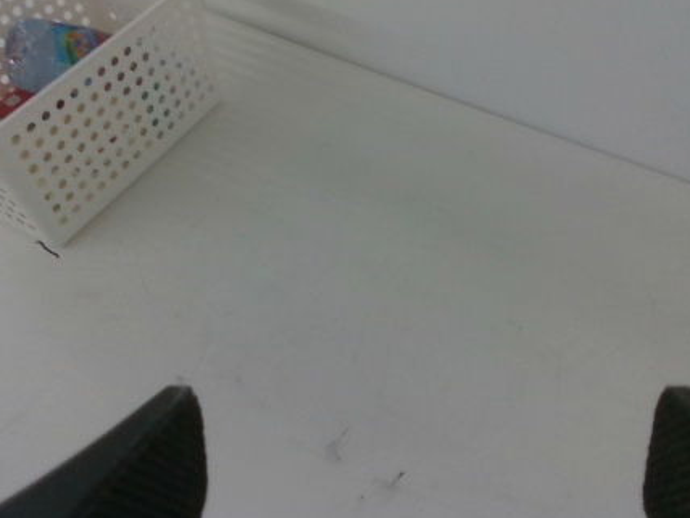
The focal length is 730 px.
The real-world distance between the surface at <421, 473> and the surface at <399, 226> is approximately 9.0 in.
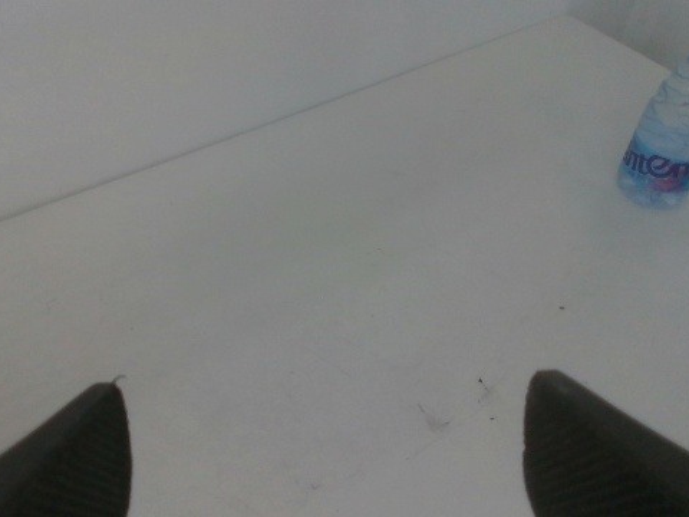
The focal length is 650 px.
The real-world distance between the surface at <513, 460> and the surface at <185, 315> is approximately 10.9 in.
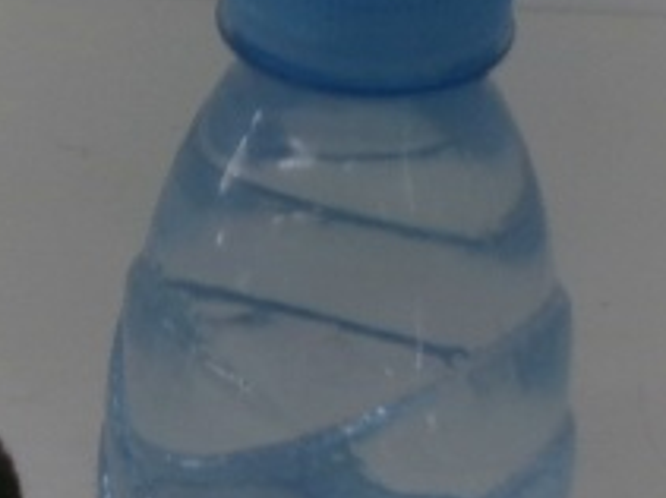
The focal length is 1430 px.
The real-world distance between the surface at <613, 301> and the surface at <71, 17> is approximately 8.2 in.
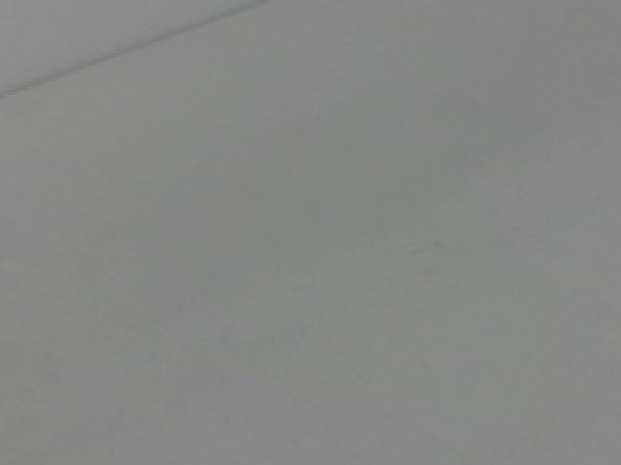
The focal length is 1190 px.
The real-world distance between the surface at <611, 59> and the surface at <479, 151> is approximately 4.4 in.
